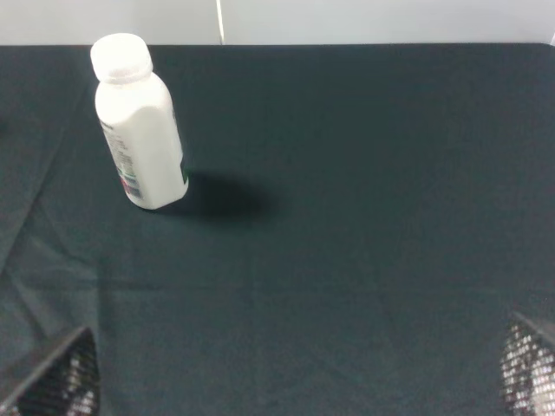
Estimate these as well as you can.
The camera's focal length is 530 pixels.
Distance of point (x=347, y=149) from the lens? Looks like 54.0 cm.
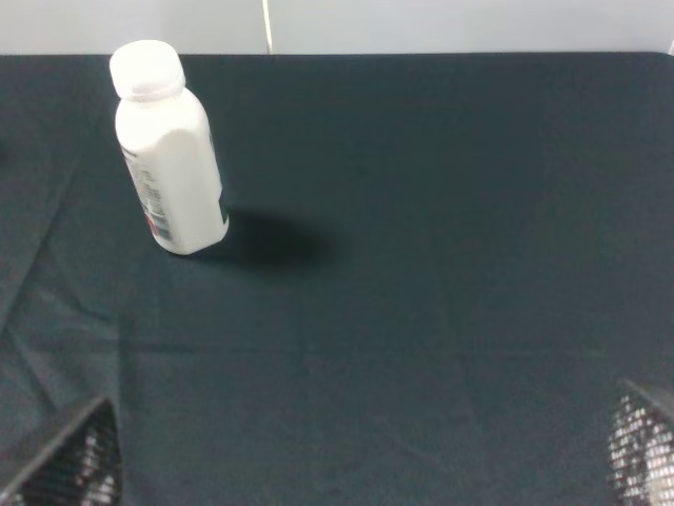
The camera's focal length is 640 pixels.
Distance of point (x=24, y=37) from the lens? Looks like 68.4 cm.
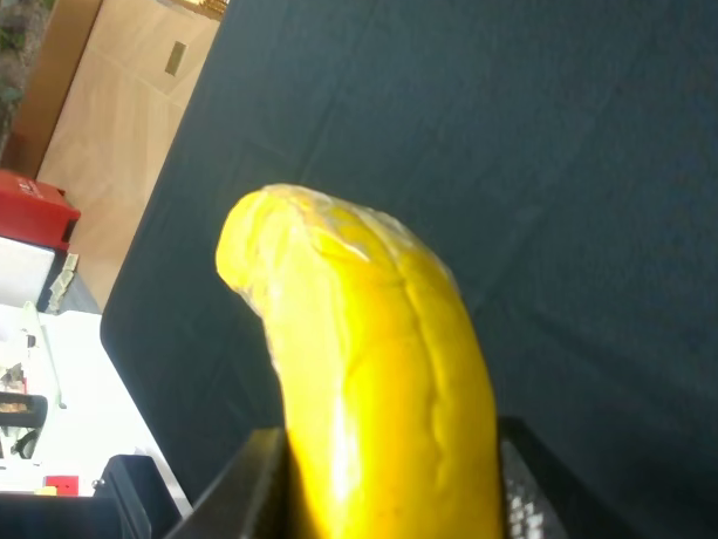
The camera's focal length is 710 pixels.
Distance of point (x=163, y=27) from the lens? Looks like 255.1 cm.
